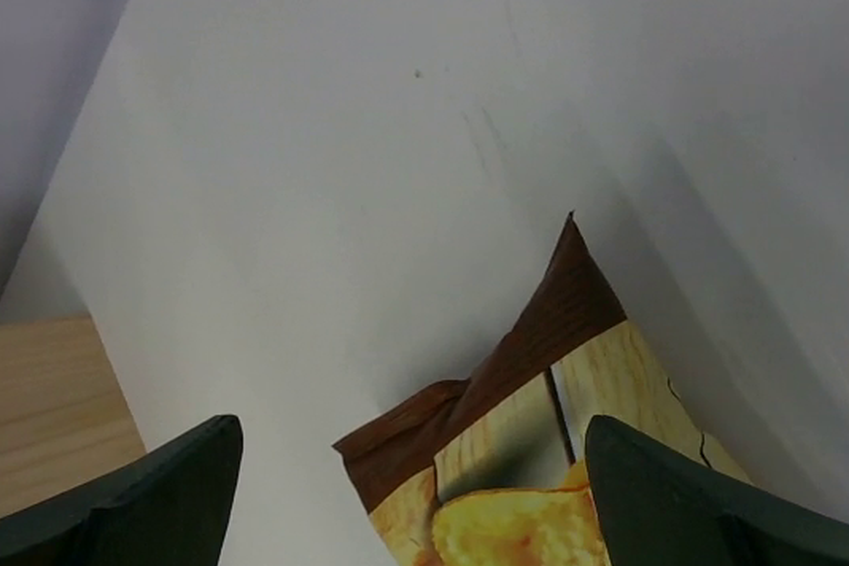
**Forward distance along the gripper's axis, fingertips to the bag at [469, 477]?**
1 inch.

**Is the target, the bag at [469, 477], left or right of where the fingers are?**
Right.

